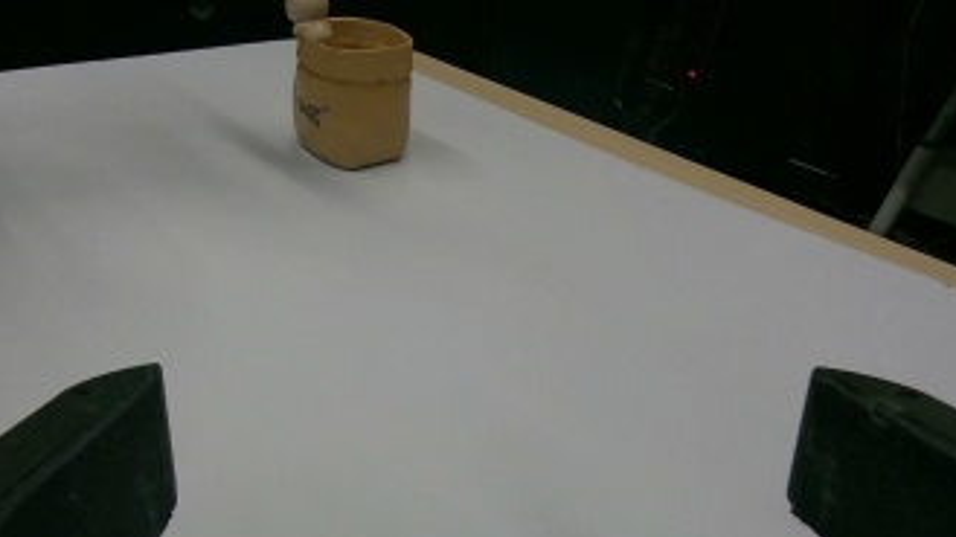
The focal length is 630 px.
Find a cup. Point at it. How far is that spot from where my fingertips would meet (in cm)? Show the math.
Where the fingertips would meet: pixel (472, 396), depth ≈ 11.2 cm
Cup: pixel (353, 91), depth ≈ 38.4 cm
Forward = object depth - fingertip depth = 38.4 - 11.2 = 27.2 cm
Right of the fingertips ≈ -5.1 cm
Down from the fingertips ≈ -16.6 cm
Distance = √(forward² + right² + down²) = √(27.2² + (-5.1)² + (-16.6)²) = 32.3 cm
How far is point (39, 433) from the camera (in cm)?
7.0
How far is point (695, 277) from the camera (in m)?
0.342
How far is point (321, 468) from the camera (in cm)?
22.3
